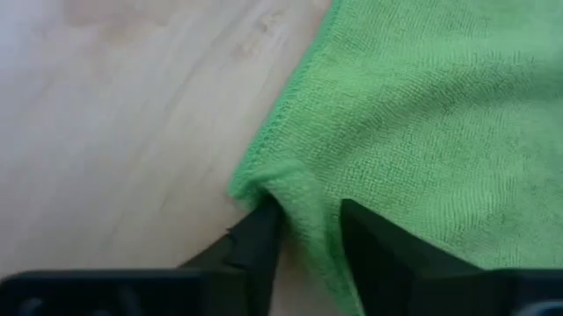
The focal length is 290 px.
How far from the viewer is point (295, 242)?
10.4cm

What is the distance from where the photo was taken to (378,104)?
0.368 feet

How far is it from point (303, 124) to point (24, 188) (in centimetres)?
9.2

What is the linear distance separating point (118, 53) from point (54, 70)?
20 mm

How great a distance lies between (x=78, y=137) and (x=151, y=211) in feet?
0.111

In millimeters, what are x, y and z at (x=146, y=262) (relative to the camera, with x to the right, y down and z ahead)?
(-45, 33, 92)

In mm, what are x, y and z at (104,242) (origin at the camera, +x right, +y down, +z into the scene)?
(-57, 26, 90)

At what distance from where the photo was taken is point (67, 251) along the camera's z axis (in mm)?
87

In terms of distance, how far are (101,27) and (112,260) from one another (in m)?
0.080

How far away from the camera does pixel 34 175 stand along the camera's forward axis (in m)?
0.088

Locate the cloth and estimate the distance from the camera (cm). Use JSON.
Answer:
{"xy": [303, 206], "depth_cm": 9.7}

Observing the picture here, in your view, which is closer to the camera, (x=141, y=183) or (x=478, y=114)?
(x=141, y=183)

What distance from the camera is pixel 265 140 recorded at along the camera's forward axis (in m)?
0.105

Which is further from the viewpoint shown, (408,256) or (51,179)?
(51,179)

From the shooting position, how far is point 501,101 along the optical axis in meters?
0.128

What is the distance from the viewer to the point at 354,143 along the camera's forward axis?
111 millimetres

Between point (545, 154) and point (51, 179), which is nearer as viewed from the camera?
point (51, 179)

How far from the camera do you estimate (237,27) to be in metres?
0.113
